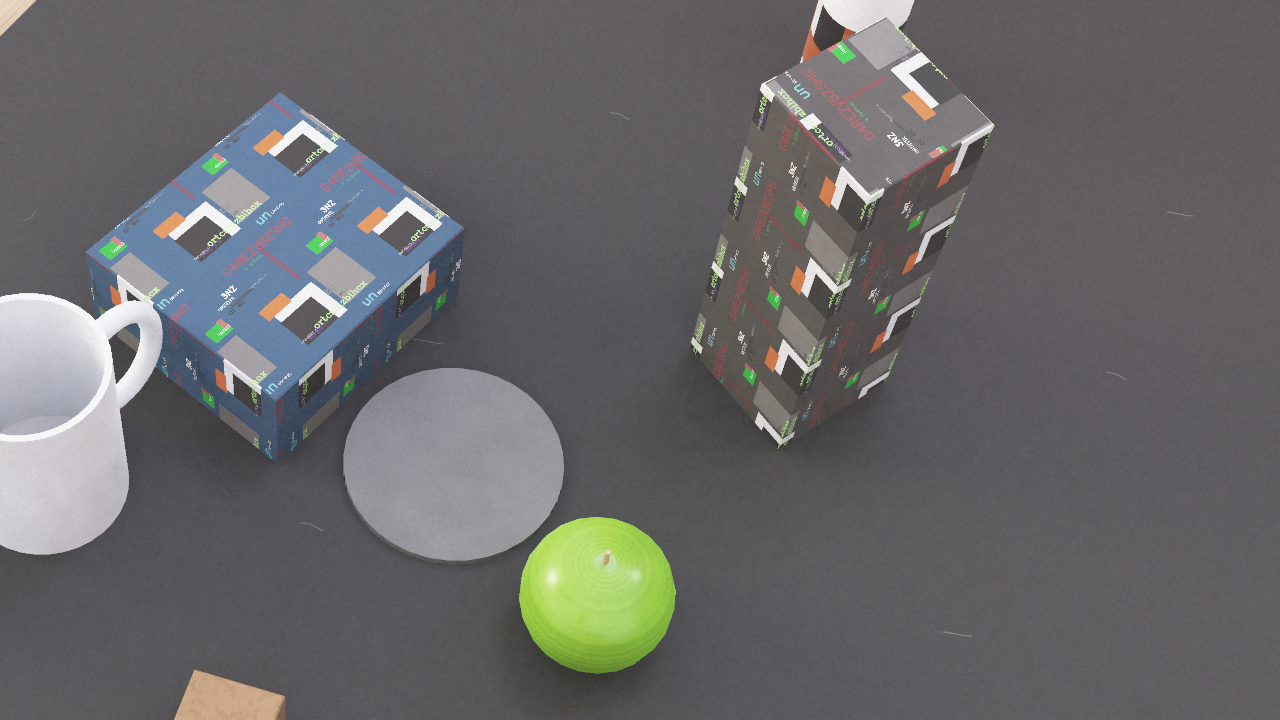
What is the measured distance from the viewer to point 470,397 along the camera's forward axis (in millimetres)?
1071

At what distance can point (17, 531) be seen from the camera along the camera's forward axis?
985mm

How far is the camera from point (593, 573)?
0.96 meters

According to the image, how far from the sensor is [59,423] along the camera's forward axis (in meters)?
1.04

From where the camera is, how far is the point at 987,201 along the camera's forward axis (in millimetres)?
1180

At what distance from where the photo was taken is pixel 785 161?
37.18 inches

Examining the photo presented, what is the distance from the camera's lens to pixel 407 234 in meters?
1.05

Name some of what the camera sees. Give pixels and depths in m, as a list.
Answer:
- mug [46,391]: 1.018 m
- coaster [453,466]: 1.050 m

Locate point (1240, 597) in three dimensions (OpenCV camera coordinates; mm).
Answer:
(291, 115, 1071)

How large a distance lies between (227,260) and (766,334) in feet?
0.83

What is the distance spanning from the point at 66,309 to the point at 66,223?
0.16m

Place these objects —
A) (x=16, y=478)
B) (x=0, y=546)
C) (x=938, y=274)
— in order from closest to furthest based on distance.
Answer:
(x=16, y=478) → (x=0, y=546) → (x=938, y=274)

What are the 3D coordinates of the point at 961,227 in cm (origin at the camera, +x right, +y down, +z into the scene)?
(17.0, -7.0, 116.9)

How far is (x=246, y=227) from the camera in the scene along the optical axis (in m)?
1.04

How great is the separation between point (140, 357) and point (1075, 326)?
0.47 metres

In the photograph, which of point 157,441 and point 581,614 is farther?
point 157,441

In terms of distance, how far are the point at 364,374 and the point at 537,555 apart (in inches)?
5.73

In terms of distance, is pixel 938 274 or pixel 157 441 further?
pixel 938 274
